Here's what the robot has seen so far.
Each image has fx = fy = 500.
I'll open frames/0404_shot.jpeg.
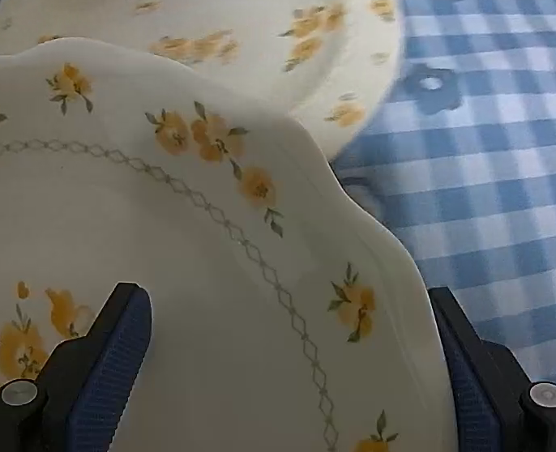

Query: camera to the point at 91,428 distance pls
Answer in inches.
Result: around 3.2 inches
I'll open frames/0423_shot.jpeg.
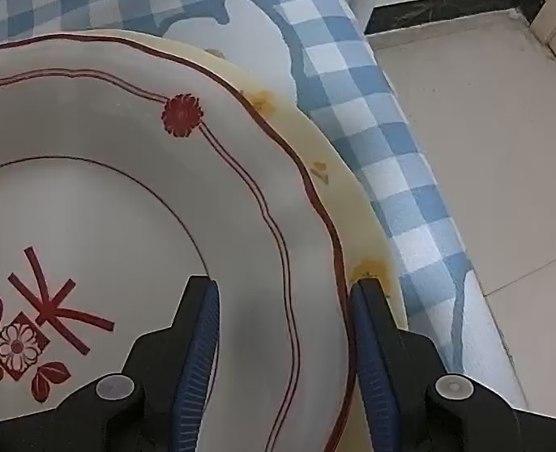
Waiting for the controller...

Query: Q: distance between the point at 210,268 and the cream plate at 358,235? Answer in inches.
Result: around 1.8 inches
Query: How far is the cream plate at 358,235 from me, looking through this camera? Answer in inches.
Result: around 5.1 inches
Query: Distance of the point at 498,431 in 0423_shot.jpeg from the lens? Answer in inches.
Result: around 2.7 inches
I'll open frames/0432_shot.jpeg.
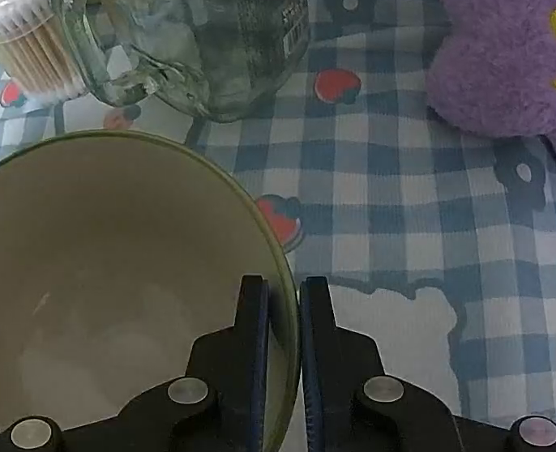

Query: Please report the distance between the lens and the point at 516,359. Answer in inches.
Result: around 6.6 inches
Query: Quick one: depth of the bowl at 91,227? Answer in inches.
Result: around 6.2 inches
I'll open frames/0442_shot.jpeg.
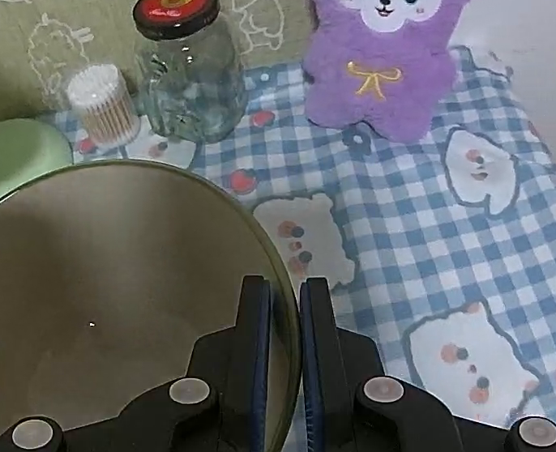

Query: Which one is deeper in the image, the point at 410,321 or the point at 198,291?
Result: the point at 410,321
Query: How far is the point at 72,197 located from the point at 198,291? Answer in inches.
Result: around 2.0 inches
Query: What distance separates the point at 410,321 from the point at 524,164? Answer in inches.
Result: around 7.1 inches
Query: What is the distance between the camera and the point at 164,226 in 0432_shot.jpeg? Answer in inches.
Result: around 6.0 inches
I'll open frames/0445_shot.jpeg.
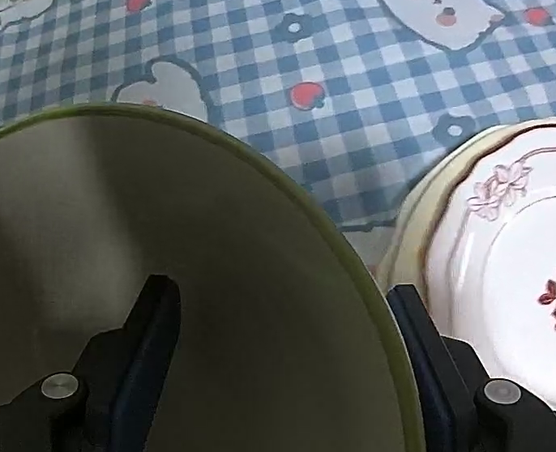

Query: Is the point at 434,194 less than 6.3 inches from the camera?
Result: no
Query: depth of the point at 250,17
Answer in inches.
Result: around 14.2 inches
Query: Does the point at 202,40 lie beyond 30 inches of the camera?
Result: no
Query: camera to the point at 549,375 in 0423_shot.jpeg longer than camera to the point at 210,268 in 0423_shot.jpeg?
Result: yes
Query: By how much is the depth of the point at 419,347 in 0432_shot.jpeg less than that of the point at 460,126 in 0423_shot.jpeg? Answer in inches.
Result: 33.9 inches
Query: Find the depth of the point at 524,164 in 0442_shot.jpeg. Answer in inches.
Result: around 15.9 inches
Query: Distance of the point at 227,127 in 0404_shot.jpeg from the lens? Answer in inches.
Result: around 4.7 inches
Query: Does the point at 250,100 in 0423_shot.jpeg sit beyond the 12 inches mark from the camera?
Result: no
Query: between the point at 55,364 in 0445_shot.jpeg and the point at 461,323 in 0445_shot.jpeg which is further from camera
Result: the point at 461,323 in 0445_shot.jpeg
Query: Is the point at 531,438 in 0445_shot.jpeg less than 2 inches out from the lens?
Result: no
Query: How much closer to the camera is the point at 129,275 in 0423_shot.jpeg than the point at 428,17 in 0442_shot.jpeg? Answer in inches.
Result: 8.6 inches
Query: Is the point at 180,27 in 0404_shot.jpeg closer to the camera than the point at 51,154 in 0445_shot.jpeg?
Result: no
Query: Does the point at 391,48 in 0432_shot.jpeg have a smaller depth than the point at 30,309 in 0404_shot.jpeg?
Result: no
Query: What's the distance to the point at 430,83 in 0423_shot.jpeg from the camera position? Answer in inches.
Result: around 42.1 inches
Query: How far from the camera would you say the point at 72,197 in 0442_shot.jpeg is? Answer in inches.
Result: around 6.1 inches
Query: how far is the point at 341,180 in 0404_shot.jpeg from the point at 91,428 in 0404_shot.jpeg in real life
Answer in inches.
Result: around 6.0 inches
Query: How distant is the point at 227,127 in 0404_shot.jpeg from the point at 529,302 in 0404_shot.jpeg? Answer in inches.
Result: around 5.8 inches
